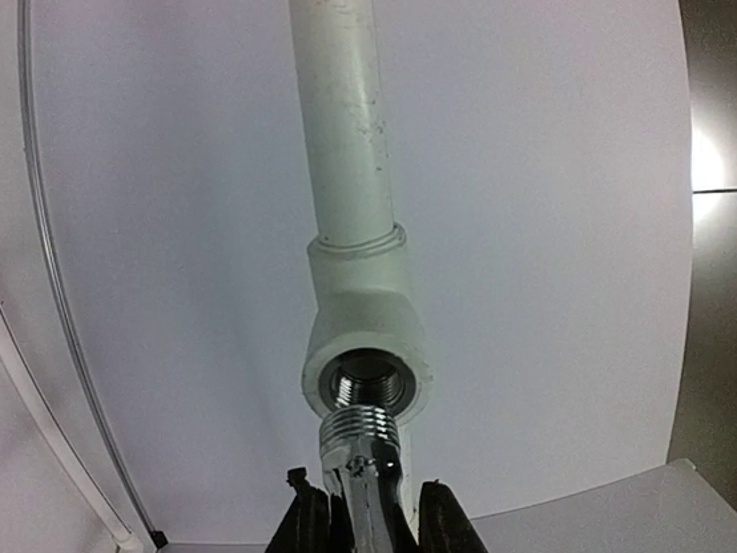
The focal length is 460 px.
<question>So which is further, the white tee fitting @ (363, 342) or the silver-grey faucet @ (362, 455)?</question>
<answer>The white tee fitting</answer>
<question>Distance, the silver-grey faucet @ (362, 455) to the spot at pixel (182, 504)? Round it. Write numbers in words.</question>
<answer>Seventy-one centimetres</answer>
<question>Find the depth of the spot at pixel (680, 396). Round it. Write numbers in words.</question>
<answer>Sixty-six centimetres</answer>
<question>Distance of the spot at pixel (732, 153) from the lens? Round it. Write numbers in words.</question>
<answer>Fifty-six centimetres</answer>
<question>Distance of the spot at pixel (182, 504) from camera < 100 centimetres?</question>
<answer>Yes</answer>
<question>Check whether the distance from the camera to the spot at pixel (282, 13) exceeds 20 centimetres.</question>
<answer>Yes</answer>
